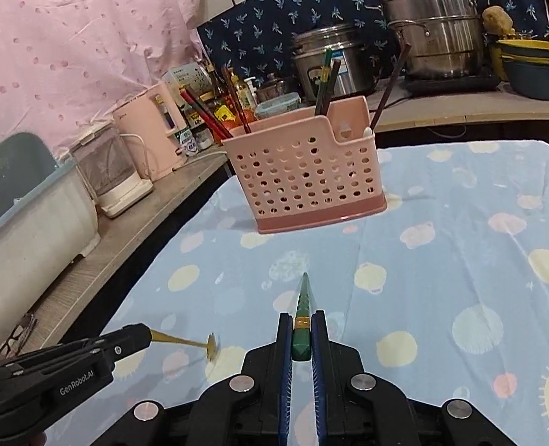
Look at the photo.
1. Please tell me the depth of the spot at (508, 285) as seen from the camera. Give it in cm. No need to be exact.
22 cm
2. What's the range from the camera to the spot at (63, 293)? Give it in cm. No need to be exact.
44 cm
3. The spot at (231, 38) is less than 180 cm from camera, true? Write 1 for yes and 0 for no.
1
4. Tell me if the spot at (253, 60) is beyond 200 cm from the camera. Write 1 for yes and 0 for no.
0
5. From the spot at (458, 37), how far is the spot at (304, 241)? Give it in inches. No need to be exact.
28 in
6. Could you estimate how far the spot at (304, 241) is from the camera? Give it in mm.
390 mm
